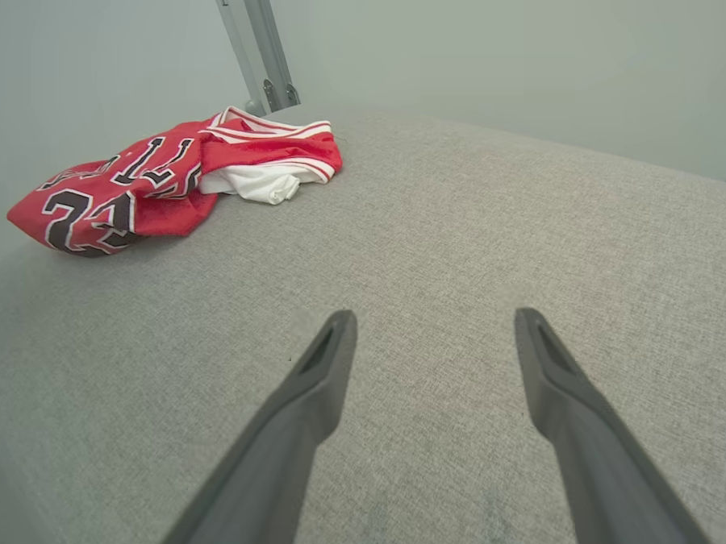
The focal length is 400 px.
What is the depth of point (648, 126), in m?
0.599
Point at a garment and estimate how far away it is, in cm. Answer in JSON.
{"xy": [131, 196], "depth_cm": 29.0}
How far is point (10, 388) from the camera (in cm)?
26.5
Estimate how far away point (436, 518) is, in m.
0.172
